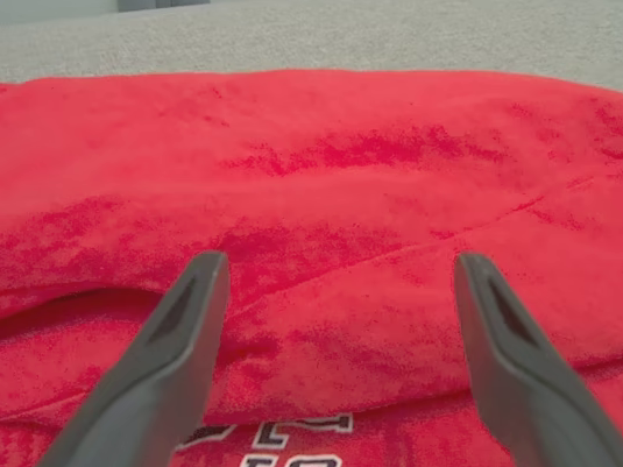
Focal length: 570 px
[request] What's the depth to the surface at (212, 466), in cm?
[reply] 12.9 centimeters.
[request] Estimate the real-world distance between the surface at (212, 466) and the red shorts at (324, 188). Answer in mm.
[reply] 71 millimeters.
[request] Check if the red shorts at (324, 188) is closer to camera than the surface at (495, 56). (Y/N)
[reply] Y.
